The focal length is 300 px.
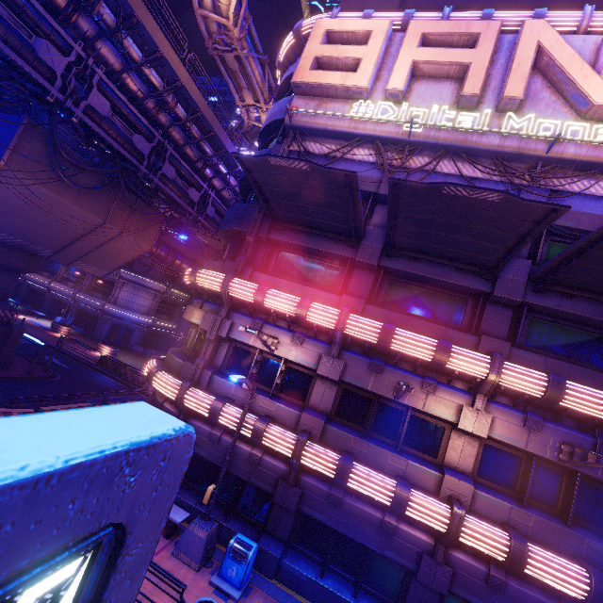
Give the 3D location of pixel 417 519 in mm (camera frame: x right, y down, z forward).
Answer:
(3531, 6618, 9148)

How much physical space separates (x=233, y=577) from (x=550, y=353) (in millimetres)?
12598

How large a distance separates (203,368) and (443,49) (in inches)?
613

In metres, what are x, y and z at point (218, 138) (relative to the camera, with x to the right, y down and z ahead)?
(-5.42, -10.63, 19.61)

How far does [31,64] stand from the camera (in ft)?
39.6

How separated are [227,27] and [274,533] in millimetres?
26344

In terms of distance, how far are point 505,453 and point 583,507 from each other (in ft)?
7.85

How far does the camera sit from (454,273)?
11109 millimetres

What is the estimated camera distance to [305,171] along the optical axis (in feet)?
29.7

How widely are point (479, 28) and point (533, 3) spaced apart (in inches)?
306

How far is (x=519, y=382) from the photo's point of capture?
916 centimetres

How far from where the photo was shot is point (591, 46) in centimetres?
1071

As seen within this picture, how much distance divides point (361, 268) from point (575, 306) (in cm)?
718

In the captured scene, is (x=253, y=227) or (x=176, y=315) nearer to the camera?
(x=253, y=227)

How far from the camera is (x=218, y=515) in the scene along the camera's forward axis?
11344mm

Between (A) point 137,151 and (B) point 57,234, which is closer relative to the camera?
(A) point 137,151

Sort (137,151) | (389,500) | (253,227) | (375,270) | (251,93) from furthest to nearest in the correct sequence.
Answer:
1. (251,93)
2. (137,151)
3. (253,227)
4. (375,270)
5. (389,500)

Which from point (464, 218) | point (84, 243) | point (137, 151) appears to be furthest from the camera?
point (84, 243)

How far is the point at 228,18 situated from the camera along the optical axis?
17.8 meters

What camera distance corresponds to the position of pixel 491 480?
10016 mm

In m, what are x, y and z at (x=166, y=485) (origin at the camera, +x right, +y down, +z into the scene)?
(-0.51, 0.70, 1.14)

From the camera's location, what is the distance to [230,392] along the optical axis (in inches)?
479

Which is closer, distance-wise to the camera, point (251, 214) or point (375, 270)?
point (375, 270)
